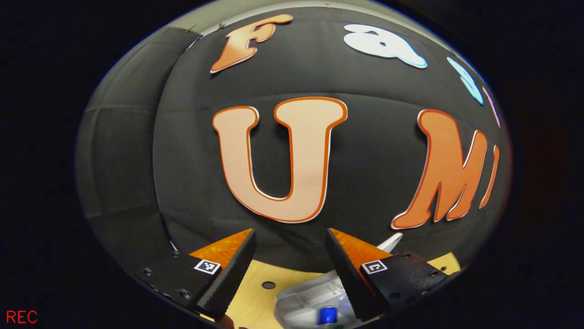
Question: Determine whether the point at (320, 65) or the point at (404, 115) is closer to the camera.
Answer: The point at (404, 115)

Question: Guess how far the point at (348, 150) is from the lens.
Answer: 26.5 cm

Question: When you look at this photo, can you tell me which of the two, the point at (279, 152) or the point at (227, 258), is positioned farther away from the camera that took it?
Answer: The point at (279, 152)

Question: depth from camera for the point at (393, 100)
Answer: 21.6 cm

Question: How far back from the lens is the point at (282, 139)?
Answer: 30.3 cm

